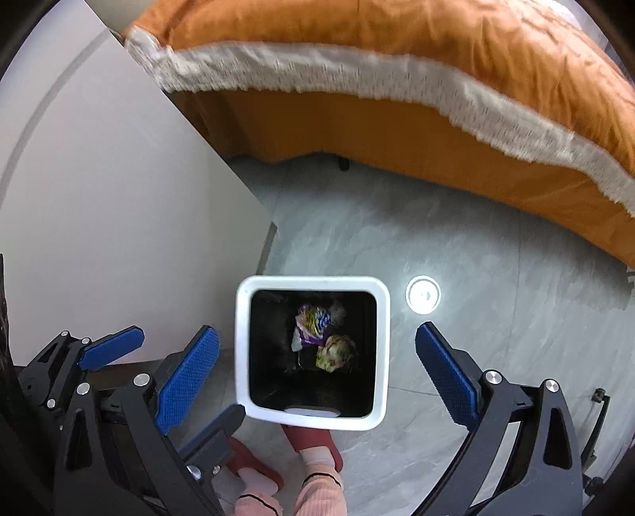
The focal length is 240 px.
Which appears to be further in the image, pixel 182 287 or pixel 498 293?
pixel 498 293

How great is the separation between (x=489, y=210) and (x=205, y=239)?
73.0cm

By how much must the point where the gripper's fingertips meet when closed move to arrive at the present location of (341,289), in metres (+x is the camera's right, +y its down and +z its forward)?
(0.032, 0.001, 0.185)

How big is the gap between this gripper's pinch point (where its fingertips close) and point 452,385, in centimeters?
7.7

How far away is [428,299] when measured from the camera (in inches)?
22.23

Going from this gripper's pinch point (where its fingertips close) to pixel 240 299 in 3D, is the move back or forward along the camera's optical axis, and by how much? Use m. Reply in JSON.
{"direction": "forward", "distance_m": 0.206}

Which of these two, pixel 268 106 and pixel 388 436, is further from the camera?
pixel 388 436

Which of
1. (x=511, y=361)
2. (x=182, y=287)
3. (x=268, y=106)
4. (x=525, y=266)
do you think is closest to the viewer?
(x=182, y=287)

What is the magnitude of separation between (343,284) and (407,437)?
511 mm

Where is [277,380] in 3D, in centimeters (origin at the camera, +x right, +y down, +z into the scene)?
(-7.5, 23.1, 42.9)

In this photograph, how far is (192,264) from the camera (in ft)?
1.142

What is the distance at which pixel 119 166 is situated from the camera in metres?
0.181

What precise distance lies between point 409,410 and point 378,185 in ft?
2.038

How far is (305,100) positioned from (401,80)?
0.176 metres

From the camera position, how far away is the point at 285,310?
20.05 inches

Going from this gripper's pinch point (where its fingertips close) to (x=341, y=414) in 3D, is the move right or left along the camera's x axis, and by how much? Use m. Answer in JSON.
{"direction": "right", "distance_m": 0.034}

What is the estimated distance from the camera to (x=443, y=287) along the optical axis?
56.2 centimetres

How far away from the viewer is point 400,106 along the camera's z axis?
0.310 metres

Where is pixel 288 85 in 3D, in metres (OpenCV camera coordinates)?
(-0.043, -0.275, 0.308)

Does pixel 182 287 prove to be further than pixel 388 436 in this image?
No

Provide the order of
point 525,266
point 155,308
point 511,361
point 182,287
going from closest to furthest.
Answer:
point 155,308 < point 182,287 < point 511,361 < point 525,266

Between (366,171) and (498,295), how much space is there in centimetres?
52.1

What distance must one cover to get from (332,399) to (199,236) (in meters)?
0.352

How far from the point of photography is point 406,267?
23.35 inches

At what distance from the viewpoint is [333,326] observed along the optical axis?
0.529 metres

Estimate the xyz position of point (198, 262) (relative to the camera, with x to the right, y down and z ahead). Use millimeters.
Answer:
(-191, 3, 362)

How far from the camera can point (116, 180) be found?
0.595 ft
